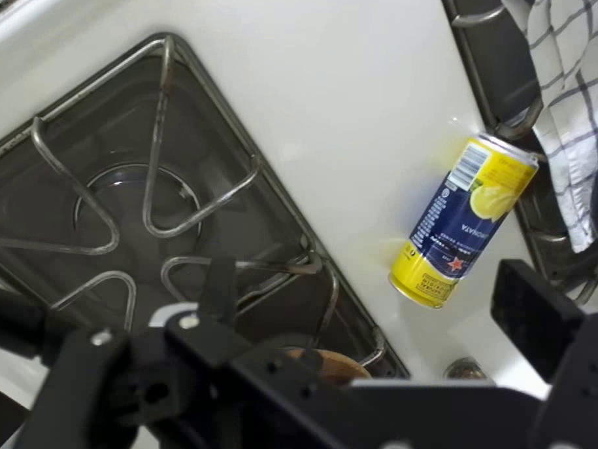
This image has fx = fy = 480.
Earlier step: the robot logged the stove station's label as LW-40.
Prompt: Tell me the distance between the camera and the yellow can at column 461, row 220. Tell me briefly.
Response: Close to 387 mm.

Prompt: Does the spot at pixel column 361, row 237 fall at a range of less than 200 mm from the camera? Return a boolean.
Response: false

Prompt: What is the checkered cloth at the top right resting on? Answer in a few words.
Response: The stove's burner grate

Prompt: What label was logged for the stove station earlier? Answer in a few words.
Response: LW-40

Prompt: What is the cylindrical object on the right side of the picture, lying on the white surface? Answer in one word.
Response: Can

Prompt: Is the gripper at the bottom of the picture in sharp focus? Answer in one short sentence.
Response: No, the gripper looks dark and blurry.

